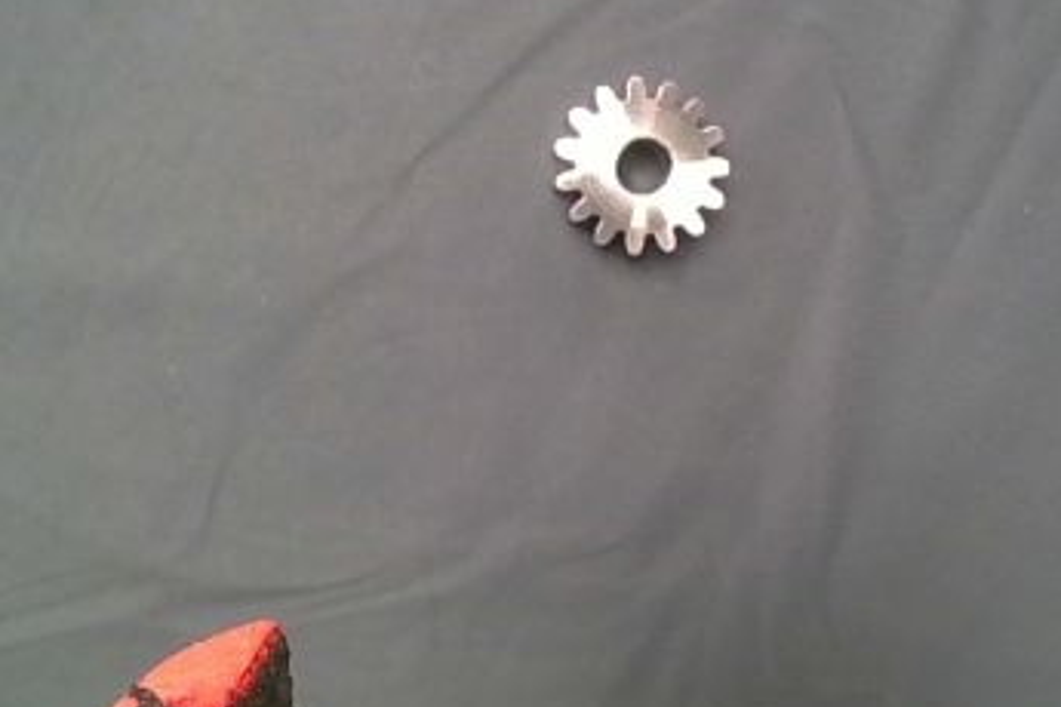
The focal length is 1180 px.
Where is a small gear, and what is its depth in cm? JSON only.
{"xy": [635, 124], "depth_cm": 33.5}
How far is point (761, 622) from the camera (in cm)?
38.4
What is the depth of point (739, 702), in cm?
38.6
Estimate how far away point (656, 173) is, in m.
0.347
